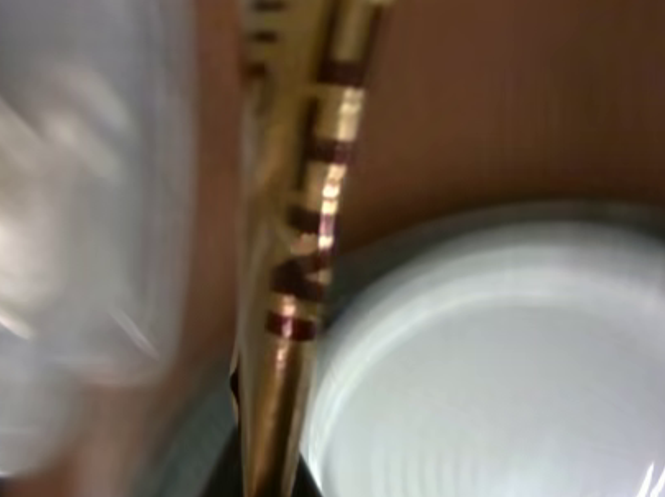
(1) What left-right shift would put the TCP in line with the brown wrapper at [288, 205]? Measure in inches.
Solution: Right 0.4in.
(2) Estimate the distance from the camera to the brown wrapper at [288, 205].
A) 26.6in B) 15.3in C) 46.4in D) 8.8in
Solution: D)
